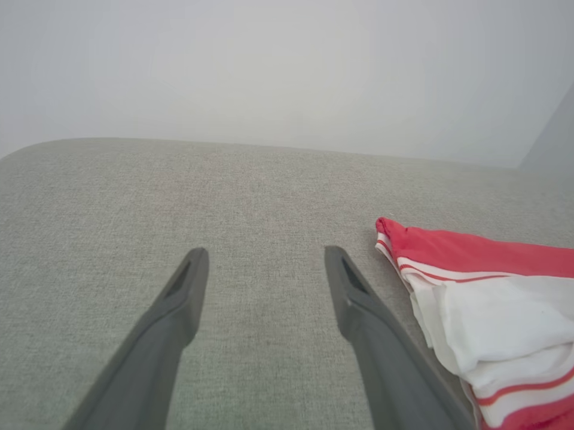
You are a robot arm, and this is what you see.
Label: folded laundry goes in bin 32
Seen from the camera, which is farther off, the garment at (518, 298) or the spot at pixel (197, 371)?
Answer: the garment at (518, 298)
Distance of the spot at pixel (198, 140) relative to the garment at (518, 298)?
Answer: 57.3 cm
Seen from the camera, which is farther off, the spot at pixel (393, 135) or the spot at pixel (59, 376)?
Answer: the spot at pixel (393, 135)
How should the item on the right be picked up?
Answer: Pinch a raised fold of the fabric gently and lift it slowly.
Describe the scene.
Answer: A crumpled piece of red and white fabric lies on a grey, textured surface, partly cut off at the right edge. A plain pale wall is behind it. Two dark gripper fingers reach in from the bottom, with nothing between them.
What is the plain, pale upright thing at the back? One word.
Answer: Wall
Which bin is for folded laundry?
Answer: Bin 32
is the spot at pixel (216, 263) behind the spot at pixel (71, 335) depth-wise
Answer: yes
